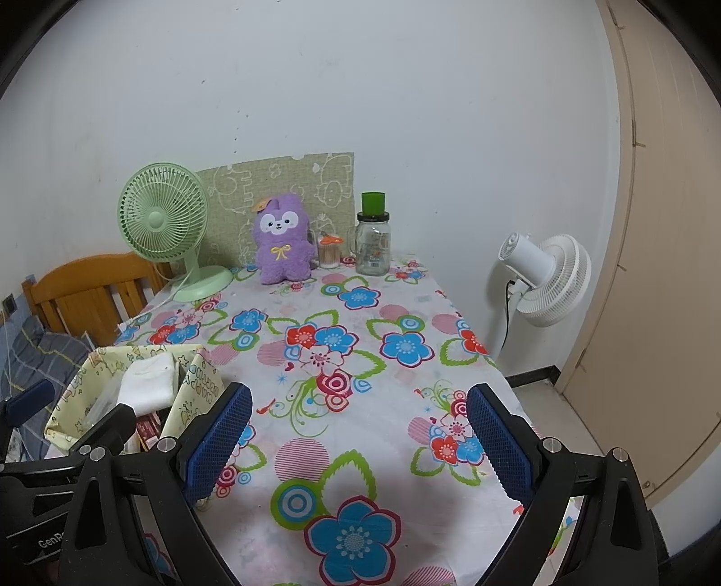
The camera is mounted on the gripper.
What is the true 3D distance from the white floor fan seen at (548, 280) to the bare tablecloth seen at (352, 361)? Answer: 60.0 cm.
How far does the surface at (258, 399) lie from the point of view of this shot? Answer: 32.8 cm.
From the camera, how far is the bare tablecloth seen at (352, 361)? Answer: 39.2 cm.
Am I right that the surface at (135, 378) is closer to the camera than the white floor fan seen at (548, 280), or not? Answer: Yes.
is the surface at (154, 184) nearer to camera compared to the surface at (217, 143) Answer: Yes.
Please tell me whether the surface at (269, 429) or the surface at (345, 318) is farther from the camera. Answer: The surface at (345, 318).
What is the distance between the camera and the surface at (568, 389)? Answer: 106.8 cm.
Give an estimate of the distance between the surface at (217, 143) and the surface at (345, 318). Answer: 55.8 cm.
